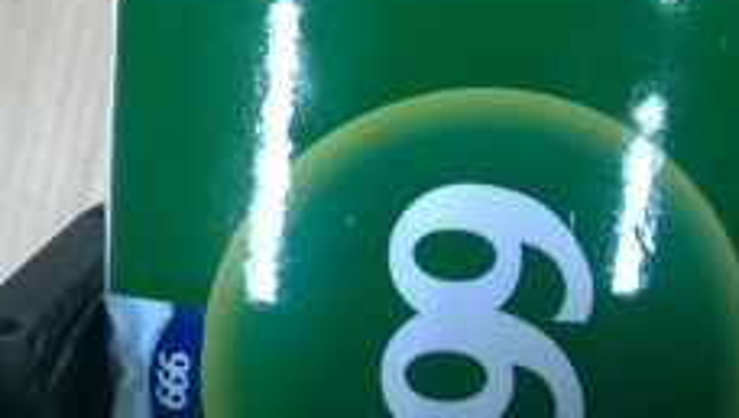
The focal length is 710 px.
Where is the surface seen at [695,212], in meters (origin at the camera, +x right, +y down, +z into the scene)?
(0.033, 0.000, 0.071)

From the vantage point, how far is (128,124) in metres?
0.073

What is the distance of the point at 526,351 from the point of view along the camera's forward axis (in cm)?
7.2

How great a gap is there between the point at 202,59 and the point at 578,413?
5.3cm

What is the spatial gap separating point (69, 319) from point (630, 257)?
0.186ft

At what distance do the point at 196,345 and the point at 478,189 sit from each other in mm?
33

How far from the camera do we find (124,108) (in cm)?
7.2

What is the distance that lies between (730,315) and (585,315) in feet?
0.050

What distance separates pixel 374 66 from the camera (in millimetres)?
70

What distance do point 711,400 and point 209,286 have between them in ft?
0.175

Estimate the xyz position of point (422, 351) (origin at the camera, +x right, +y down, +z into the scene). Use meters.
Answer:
(0.005, 0.015, 0.072)

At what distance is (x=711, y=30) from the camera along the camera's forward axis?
0.228 feet

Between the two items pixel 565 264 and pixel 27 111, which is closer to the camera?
pixel 565 264

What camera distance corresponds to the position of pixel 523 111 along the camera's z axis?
0.231 ft

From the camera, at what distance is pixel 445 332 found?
0.072 metres

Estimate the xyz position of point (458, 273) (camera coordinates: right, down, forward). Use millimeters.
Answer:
(9, 7, 72)

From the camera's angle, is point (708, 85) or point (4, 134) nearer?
point (708, 85)

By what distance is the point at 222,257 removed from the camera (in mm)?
73

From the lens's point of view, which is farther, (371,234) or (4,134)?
(4,134)

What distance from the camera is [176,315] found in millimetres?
74
